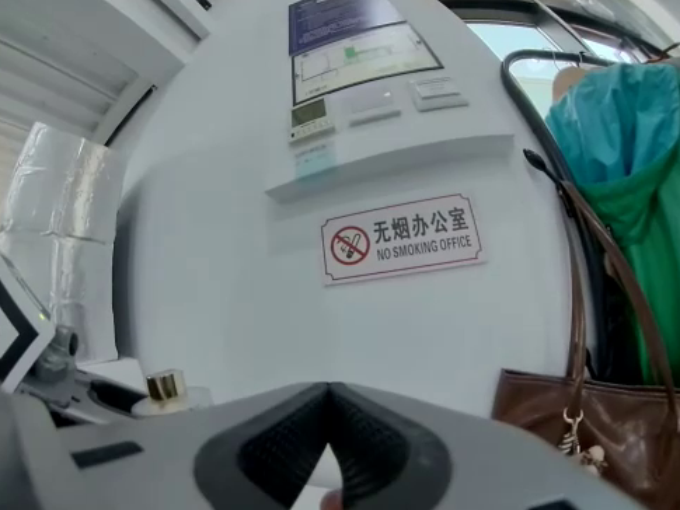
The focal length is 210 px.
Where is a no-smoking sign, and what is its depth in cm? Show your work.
Position in the image: (403, 243)
Endpoints: (323, 250), (476, 226)
Span in the image = sqrt((476 - 323)^2 + (250 - 226)^2) = 155 px
Actual span: about 24.6 cm
Depth = focal length * actual span / span in the image = 210 * 24.6 / 155 = 33.3 cm
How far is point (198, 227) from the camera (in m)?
0.462
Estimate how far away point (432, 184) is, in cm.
30.2
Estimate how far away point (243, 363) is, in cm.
38.7
